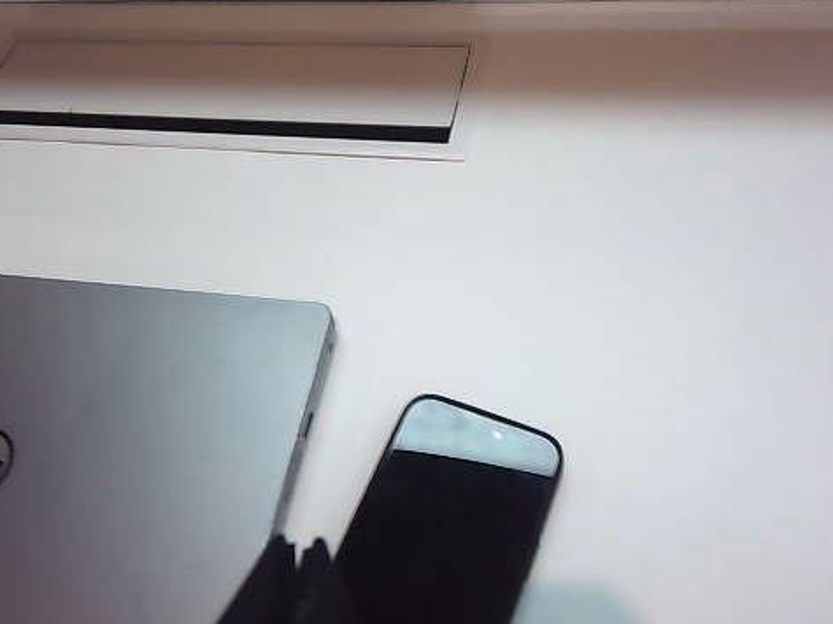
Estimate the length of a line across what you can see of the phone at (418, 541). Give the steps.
Real span ≈ 8.1 cm
Endpoints: (352, 517), (527, 581)
Apparent span = √((527 - 352)² + (581 - 517)²) = 186 px
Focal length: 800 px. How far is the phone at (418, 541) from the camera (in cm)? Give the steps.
Depth = focal length × real span / apparent span = 800 × 8.1 / 186 = 34.8 cm
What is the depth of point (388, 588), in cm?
34.5
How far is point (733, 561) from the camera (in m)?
0.34
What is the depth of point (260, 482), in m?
0.37
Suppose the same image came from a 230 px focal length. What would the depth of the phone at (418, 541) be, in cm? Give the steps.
Depth = focal length × real span / apparent span = 230 × 8.1 / 186 = 10.0 cm
